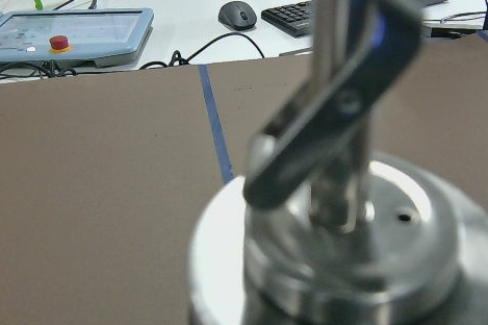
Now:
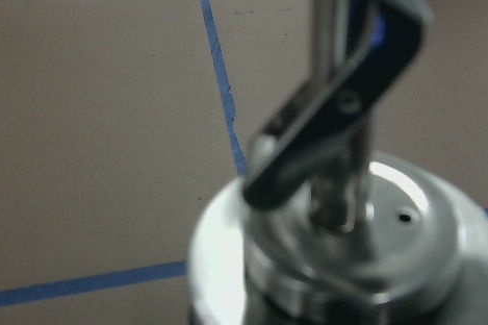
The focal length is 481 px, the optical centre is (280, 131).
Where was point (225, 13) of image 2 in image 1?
[224, 89]
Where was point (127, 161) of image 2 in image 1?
[130, 248]
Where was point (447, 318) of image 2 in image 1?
moved
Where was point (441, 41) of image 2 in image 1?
[435, 111]
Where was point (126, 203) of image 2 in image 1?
[129, 293]
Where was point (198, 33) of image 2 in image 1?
[198, 111]
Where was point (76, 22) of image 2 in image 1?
[80, 103]
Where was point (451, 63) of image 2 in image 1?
[445, 133]
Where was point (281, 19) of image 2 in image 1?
[279, 94]
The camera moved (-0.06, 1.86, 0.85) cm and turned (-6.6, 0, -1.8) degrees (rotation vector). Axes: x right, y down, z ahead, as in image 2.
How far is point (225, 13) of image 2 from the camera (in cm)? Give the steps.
In image 1: (224, 89)
Lens distortion: small
Corrected for the turn = (224, 89) rotated by (6.6, 0, 1.8) degrees = (225, 31)
Parallax in y = 31 - 13 = 18 px
Pixels from centre = 31 - 131 = -100 px
Depth = (focal length · move down - pixels from centre · move ahead) / parallax = (481 · 1.86 - (-100) · 0.85) / 18 = (894.66 - (-85)) / 18 = 979.66 / 18 = 54.4 cm
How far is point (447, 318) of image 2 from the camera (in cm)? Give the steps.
In image 1: it moved, so can't triangulate
Depth by eye ≈ 14.7 cm
